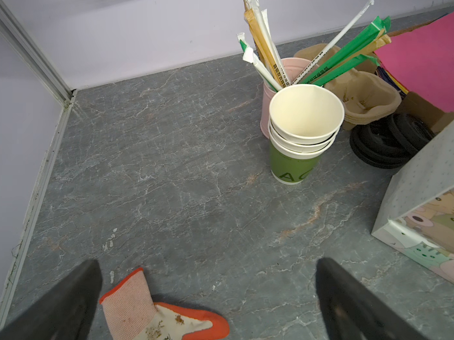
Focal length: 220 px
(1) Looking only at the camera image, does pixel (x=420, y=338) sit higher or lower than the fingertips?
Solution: lower
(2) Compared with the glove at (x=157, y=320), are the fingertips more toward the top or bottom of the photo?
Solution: top
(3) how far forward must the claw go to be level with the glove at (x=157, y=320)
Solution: 96 mm
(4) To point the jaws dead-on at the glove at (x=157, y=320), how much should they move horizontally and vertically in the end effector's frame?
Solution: left: 58 mm / down: 225 mm
